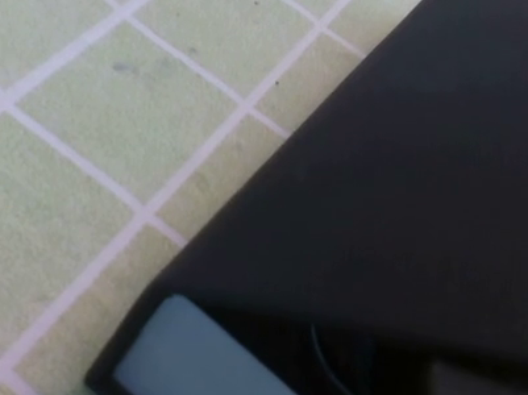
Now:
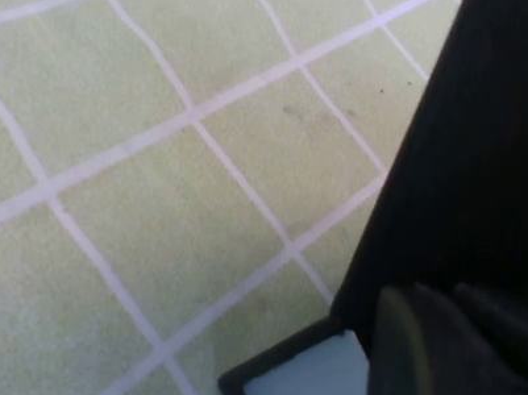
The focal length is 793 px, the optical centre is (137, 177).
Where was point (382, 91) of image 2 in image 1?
[226, 18]
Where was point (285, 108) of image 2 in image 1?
[114, 65]
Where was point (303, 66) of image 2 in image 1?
[129, 16]
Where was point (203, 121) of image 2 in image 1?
[18, 104]
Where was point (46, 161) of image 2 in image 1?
out of view
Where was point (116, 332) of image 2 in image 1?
out of view
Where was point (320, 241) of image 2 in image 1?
[177, 196]
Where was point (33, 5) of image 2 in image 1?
out of view
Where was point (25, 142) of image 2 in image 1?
out of view
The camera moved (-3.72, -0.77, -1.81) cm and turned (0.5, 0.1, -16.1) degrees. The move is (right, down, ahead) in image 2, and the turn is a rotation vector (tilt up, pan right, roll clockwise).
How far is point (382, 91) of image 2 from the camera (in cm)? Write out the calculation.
In image 1: (226, 18)
Lens distortion: small
Corrected for the turn = (226, 18) rotated by (-0.5, -0.1, 16.1) degrees = (264, 56)
Disparity in x = 264 - 382 = -118 px
Pixels from centre = 264 - 137 = 127 px
Depth = (focal length * move right - pixels from centre * move ahead) / disparity = (793 * (-3.72) - 127 * (-1.81)) / (-118) = (-2949.96 - (-229.87)) / (-118) = -2720.09 / (-118) = 23.1 cm
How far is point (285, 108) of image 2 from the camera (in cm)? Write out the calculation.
In image 1: (114, 65)
Lens distortion: small
Corrected for the turn = (114, 65) rotated by (-0.5, -0.1, 16.1) degrees = (144, 70)
Disparity in x = 144 - 285 = -141 px
Pixels from centre = 144 - 137 = 7 px
Depth = (focal length * move right - pixels from centre * move ahead) / disparity = (793 * (-3.72) - 7 * (-1.81)) / (-141) = (-2949.96 - (-12.67)) / (-141) = -2937.29 / (-141) = 20.8 cm
